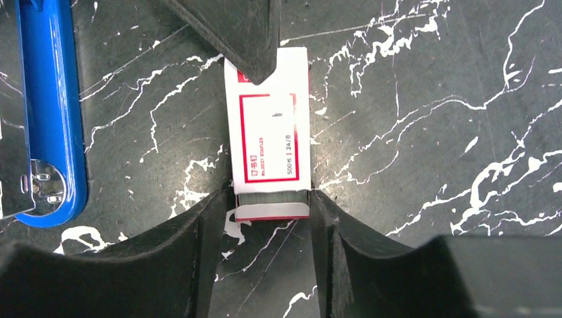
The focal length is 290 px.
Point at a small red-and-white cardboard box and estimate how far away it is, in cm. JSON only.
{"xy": [268, 105], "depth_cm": 13.7}
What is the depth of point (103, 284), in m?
0.050
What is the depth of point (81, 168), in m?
0.145
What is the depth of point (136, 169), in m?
0.149
